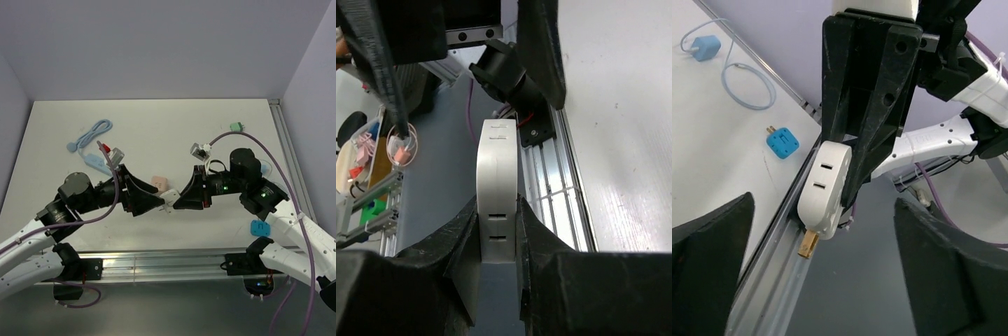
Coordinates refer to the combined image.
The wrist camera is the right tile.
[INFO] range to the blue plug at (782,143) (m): 0.565
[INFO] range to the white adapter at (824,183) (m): 0.156
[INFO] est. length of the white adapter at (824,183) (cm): 5.6
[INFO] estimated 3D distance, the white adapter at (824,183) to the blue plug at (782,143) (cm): 42.6
